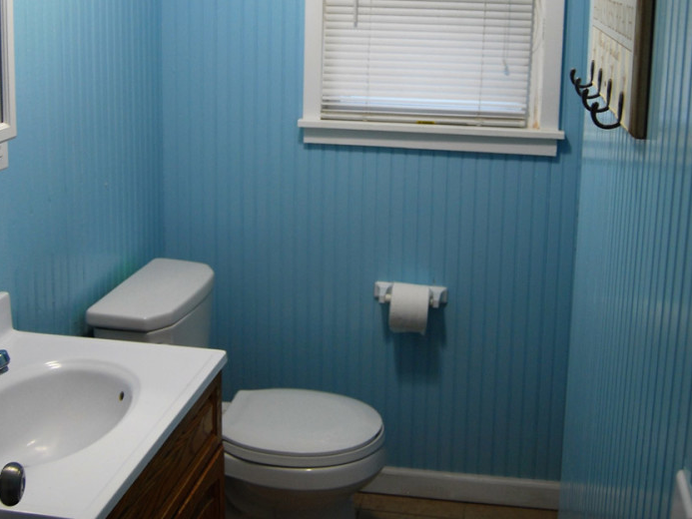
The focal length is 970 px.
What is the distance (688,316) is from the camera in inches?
43.5

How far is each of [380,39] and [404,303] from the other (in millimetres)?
772

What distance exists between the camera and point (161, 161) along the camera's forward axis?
2918mm

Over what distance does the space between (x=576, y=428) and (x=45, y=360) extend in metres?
1.21

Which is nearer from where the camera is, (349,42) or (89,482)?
(89,482)

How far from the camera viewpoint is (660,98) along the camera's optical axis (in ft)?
4.27

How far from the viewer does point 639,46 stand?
1.39 meters

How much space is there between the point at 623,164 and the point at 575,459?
0.90m

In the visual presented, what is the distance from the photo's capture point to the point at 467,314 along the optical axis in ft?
9.62

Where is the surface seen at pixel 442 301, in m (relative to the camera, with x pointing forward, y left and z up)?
(2.91, -0.29, -0.13)

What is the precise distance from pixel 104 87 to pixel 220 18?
505 mm

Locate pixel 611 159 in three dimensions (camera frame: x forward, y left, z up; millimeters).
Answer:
(1806, -497, 188)

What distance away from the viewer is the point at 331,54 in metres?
2.83

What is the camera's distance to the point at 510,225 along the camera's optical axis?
112 inches

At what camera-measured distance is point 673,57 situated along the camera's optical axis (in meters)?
1.24

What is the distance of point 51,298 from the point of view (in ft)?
7.34

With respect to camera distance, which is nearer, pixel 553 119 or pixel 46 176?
pixel 46 176

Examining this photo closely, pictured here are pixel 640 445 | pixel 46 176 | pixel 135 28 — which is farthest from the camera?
pixel 135 28

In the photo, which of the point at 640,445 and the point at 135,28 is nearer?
the point at 640,445

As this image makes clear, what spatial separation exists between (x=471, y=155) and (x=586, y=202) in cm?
58

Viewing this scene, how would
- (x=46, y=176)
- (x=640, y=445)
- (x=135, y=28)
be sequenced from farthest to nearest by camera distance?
1. (x=135, y=28)
2. (x=46, y=176)
3. (x=640, y=445)

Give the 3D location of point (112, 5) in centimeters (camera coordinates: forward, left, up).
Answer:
(248, 59, 65)

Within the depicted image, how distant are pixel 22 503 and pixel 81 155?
1133mm
